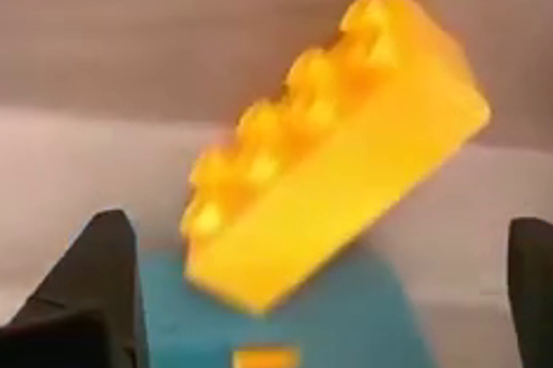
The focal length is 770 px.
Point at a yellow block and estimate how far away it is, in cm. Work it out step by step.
Position in the image: (332, 152)
Endpoints: (192, 281), (448, 36)
Apparent span = √((448 - 192)² + (281 - 36)²) = 354 px
Physical span ≈ 7.0 cm
Distance from the camera = focal length · physical span / apparent span = 770 · 7.0 / 354 = 15.2 cm
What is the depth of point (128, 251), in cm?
9.0
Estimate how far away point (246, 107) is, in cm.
17.1
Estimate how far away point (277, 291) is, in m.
0.158
